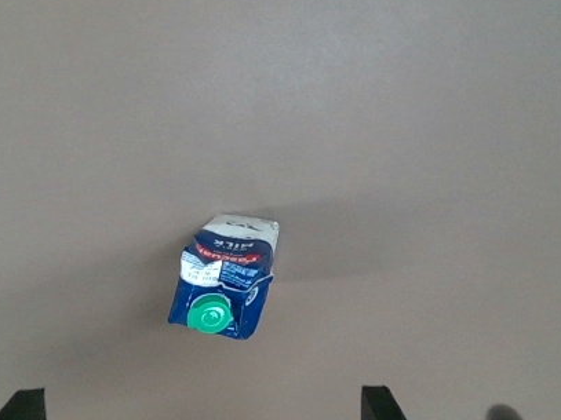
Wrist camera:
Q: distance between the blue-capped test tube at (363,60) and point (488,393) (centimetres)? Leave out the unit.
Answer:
No blue-capped test tube in view
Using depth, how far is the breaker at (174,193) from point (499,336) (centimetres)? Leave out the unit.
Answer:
Breaker not visible
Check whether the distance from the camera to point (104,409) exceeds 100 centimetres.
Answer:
Nope
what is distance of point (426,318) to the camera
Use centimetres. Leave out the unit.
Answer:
64.0
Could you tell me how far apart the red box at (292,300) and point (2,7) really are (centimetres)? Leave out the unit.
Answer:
Not visible
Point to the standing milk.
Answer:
(225,278)
